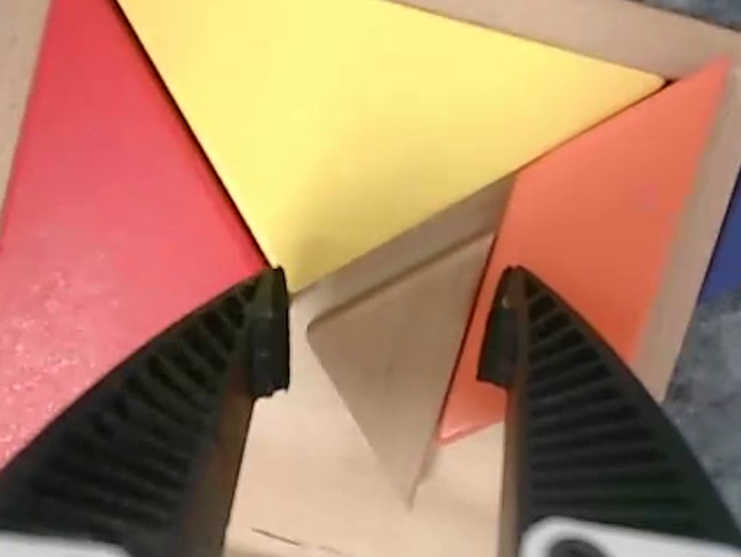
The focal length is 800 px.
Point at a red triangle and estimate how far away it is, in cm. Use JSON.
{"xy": [99, 225], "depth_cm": 13.2}
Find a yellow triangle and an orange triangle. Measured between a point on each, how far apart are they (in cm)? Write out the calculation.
Yellow triangle: at (336, 101), depth ~ 12.8 cm
Orange triangle: at (599, 232), depth ~ 12.5 cm
Gap in the image plane ~ 4.6 cm
Depth gap = 12.8 - 12.5 = 0.3 cm
Straight-line distance = sqrt(gap in the image plane**2 + depth gap**2) = sqrt(4.6**2 + 0.3**2) = 4.6 cm
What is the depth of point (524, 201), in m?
0.125
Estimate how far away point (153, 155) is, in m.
0.131
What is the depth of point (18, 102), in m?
0.132
